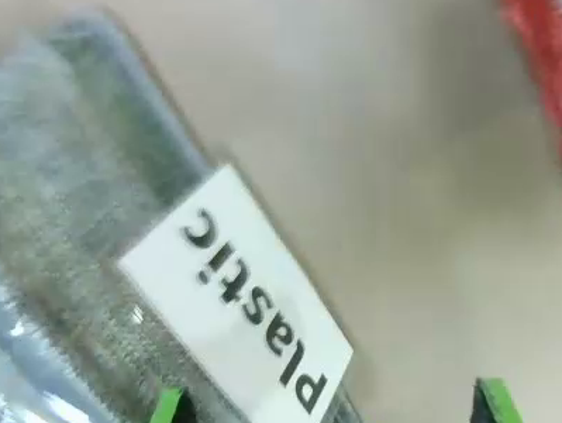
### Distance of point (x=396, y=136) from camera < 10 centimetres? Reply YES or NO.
NO

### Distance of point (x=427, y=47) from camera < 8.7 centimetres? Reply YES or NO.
NO

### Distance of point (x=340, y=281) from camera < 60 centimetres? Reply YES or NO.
YES

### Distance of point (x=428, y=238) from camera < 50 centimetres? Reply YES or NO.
YES

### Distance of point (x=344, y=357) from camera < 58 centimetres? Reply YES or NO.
YES

